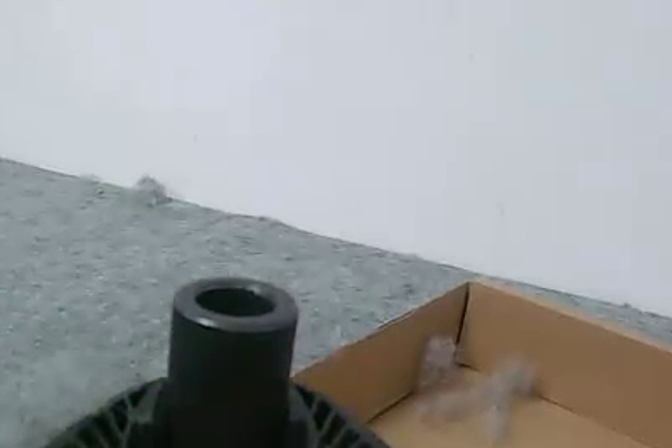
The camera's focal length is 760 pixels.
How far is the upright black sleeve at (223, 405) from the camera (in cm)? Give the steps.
Physical size ~ 1.9 cm
Edges: (165, 401), (287, 410)
Apparent size = sqrt((287 - 165)**2 + (410 - 401)**2) = 122 px
Depth = focal length * physical size / apparent size = 760 * 1.9 / 122 = 11.8 cm
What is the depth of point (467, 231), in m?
0.504
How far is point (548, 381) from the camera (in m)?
0.327
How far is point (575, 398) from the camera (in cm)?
32.0
